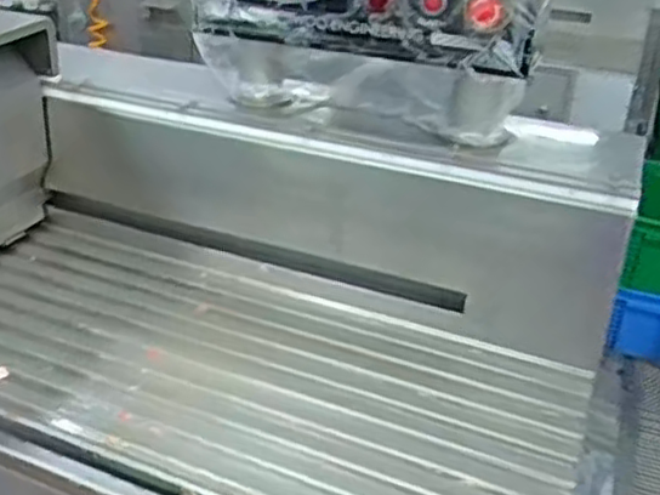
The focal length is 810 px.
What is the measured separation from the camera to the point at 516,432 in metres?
0.964

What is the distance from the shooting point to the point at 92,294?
1141 millimetres

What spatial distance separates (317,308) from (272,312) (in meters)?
0.063

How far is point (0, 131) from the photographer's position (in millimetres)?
1121

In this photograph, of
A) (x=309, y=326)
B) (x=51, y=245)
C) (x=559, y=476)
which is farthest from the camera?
(x=51, y=245)

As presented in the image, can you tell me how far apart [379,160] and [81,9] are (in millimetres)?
1904

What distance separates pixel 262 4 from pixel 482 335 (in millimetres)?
538

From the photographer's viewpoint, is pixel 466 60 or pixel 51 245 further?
pixel 51 245

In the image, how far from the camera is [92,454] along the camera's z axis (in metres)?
0.885

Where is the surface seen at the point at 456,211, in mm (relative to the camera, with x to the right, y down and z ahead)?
(157, -45, 1028)

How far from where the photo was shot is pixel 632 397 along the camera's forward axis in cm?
267.9

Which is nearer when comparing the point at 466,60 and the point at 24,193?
the point at 466,60

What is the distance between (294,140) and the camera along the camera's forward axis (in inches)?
42.42

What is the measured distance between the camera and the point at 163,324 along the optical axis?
3.608 ft

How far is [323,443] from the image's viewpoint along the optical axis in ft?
3.004

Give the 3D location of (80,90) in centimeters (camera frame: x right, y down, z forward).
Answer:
(-37.9, -23.9, 119.8)

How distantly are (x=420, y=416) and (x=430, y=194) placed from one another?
27.0 centimetres

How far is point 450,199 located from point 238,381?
345mm

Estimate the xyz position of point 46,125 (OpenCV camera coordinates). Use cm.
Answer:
(-43.9, -18.9, 122.0)

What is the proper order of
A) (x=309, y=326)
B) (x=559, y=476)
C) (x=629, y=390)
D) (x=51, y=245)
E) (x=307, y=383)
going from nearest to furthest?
(x=559, y=476)
(x=307, y=383)
(x=309, y=326)
(x=51, y=245)
(x=629, y=390)

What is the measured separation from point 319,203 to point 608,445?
5.561 ft

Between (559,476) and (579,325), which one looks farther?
(579,325)

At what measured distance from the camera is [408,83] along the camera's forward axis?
1.241 metres
